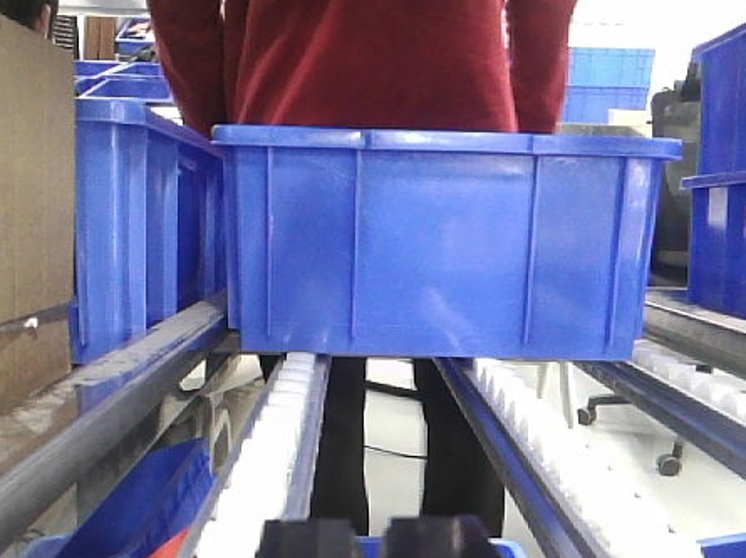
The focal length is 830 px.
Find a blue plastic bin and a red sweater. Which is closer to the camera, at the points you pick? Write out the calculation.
Blue plastic bin: at (445, 243), depth ≈ 63.6 cm
Red sweater: at (361, 49), depth ≈ 87.5 cm
Comparison: 63.6 < 87.5
Answer: blue plastic bin
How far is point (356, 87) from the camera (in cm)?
88.1
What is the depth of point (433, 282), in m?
0.644
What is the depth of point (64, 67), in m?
0.471
